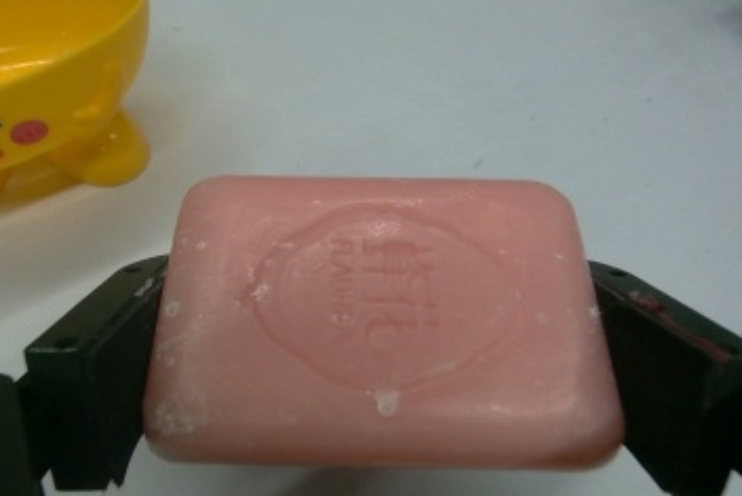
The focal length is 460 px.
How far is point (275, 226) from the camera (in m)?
0.081
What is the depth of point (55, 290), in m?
0.148
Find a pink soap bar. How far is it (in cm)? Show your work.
Location: (380, 338)
Endpoints: (158, 319), (598, 325)
Apparent size = sqrt((598 - 158)**2 + (325 - 319)**2) = 440 px
Real size ~ 7.3 cm
Distance = focal length * real size / apparent size = 460 * 7.3 / 440 = 7.6 cm
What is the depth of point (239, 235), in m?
0.081
